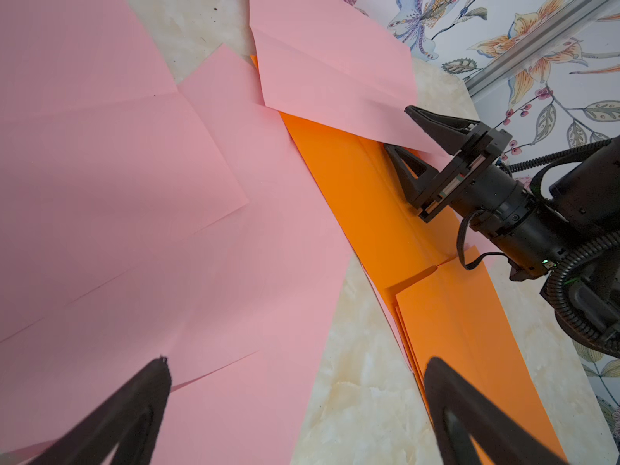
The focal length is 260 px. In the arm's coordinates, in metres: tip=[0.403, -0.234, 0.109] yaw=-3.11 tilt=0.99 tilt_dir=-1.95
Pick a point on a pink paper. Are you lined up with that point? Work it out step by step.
Pink paper: pixel (336, 70)
Where the gripper would land if lowered vertically: (224, 362)
Error right in the picture ≈ 0.110 m
Error up in the picture ≈ 0.315 m
Picture right, in the arm's axes = (cos(yaw), sin(yaw)) = (cos(-3.11), sin(-3.11)) = (-1.000, -0.032)
Picture up, in the arm's axes = (-sin(yaw), cos(yaw)) = (0.032, -1.000)
Move = error right × picture right + error up × picture up = 0.110 × (-1.000, -0.032) + 0.315 × (0.032, -1.000) = (-0.100, -0.319) m
Target = tip + move = (0.403, -0.234) + (-0.100, -0.319) = (0.303, -0.553) m
Length of the move = √((-0.100)² + (-0.319)²) = 0.334 m
Lined up (within 0.02 m)? 0.334 ≥ 0.02, so no
